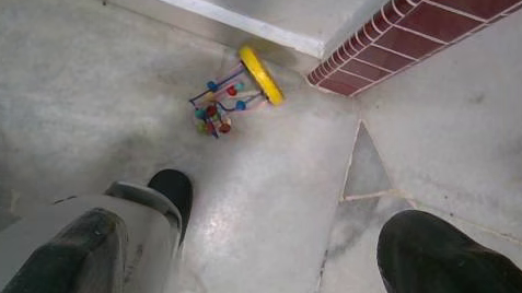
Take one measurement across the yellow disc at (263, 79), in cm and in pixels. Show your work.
Physical span ≈ 8.1 cm
Edges: (242, 48), (280, 103)
Apparent span = √((280 − 242)² + (103 − 48)²) = 67 px
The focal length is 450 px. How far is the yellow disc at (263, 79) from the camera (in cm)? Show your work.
Distance from the camera = focal length × physical span ÷ apparent span = 450 × 8.1 ÷ 67 = 54.4 cm
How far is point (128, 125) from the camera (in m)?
0.623
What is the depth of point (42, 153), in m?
0.628
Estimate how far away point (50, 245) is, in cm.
7.8
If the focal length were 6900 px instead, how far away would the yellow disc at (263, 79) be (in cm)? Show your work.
Distance from the camera = focal length × physical span ÷ apparent span = 6900 × 8.1 ÷ 67 = 834.2 cm
